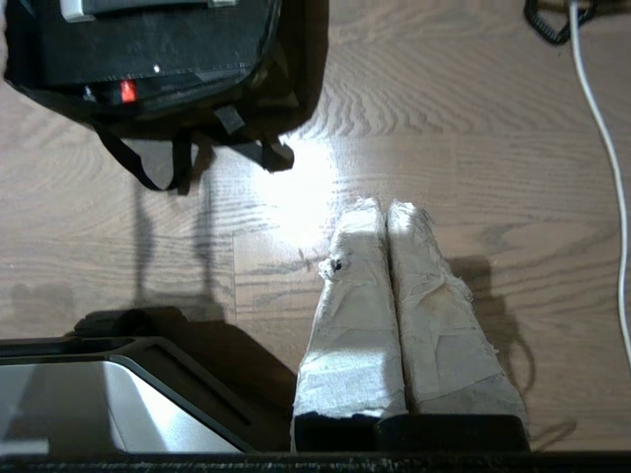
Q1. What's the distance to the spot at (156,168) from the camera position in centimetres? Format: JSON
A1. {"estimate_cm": 63.5}

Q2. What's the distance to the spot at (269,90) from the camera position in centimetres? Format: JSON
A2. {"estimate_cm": 48.8}

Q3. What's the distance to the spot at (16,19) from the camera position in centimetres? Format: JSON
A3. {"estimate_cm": 47.8}

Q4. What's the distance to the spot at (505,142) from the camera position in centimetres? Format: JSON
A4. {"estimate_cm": 58.5}

